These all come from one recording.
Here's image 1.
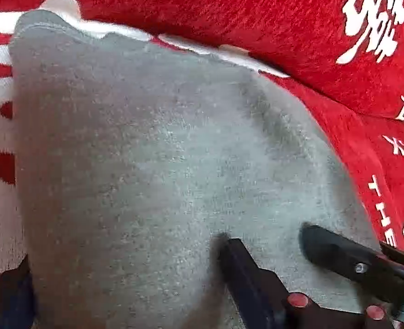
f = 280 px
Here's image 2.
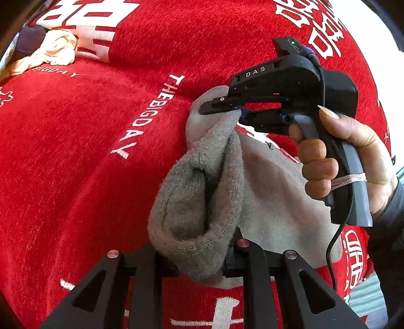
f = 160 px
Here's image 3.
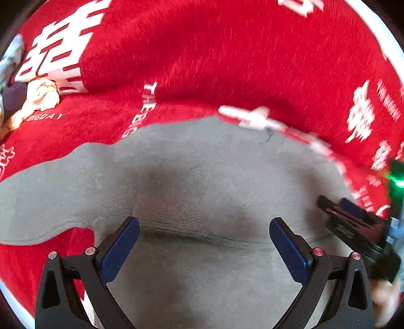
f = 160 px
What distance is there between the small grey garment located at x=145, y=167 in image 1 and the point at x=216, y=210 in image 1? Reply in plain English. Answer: roughly 3.8 cm
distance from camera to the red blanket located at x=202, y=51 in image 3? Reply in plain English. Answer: Its depth is about 21.7 cm.
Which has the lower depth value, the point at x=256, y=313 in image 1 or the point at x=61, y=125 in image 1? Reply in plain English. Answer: Going with the point at x=256, y=313 in image 1.
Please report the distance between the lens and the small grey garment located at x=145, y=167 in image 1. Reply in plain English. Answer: Looks like 11.6 cm.
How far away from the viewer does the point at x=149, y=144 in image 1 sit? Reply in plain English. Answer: Roughly 12.3 cm.
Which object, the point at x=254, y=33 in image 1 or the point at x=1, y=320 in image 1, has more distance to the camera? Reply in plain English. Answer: The point at x=254, y=33 in image 1, I'd say.
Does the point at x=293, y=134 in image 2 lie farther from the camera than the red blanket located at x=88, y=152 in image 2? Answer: No
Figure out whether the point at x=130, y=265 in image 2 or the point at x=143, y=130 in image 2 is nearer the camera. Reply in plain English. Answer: The nearer one is the point at x=130, y=265 in image 2.
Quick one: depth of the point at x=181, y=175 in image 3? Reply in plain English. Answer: Roughly 18.6 cm.
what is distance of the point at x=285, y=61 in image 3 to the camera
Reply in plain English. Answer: Its depth is about 21.0 cm.
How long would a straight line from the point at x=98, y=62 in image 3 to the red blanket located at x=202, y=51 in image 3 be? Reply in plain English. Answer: That's roughly 21.0 cm.
